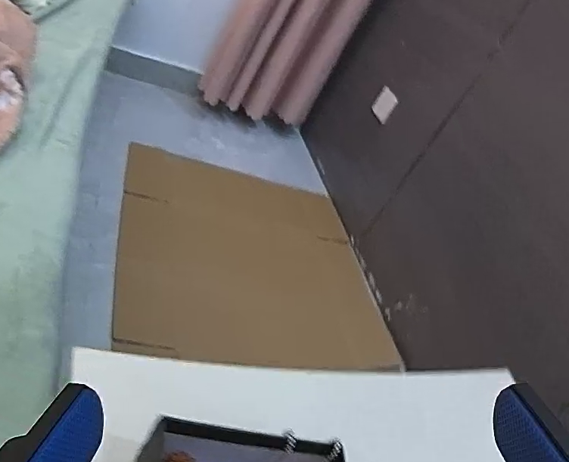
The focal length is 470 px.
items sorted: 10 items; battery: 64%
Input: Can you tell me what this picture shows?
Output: A gripper's view of a room with a white surface and a dark-rimmed container in front, a flat sheet of brown cardboard on the grey floor, a pink curtain, a dark wall-like panel and pale green fabric on the left.
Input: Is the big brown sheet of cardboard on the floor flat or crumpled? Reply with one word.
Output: Flat
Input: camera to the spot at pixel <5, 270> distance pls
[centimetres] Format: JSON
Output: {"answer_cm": 29.0}
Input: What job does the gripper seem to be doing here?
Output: It isn't clear, but the gripper is facing a dark-edged container on a white surface, perhaps to put something in or take something out.
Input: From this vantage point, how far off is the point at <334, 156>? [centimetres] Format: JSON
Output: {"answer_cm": 161.1}
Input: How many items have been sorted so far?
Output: 10 items
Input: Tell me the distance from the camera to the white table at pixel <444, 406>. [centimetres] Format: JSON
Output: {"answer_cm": 38.7}
